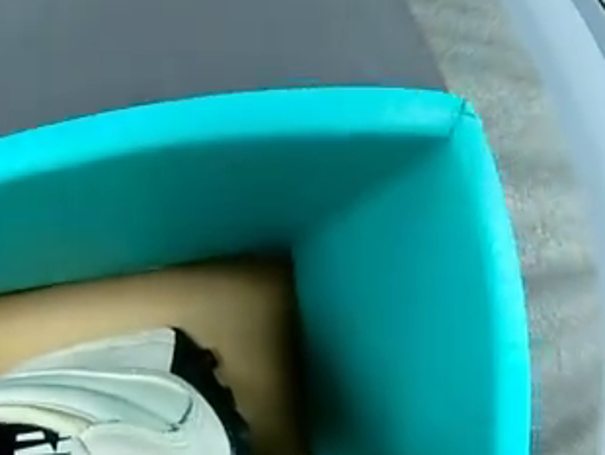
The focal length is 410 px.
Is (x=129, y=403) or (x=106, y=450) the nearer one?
(x=106, y=450)

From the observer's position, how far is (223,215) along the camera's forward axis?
0.350ft

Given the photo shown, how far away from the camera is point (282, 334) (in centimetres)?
18.5

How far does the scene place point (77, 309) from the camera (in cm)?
16.4

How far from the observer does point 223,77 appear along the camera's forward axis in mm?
216

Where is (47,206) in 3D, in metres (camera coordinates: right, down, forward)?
(-0.046, -0.006, 0.066)

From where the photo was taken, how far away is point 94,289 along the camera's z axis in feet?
0.551

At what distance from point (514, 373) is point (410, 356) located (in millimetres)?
34

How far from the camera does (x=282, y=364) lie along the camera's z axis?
0.598 ft

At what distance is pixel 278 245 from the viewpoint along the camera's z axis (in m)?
0.178

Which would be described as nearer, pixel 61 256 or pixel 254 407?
pixel 61 256

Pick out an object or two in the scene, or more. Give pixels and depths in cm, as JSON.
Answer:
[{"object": "shoe", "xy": [137, 440], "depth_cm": 7.3}]

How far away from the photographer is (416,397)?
91 mm

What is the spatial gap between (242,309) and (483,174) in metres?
0.137

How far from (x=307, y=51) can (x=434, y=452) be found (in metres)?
0.217

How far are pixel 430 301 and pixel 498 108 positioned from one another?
0.790 feet

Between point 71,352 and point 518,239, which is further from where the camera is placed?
point 518,239

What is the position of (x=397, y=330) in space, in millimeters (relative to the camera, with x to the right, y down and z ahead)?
(24, 25, 100)
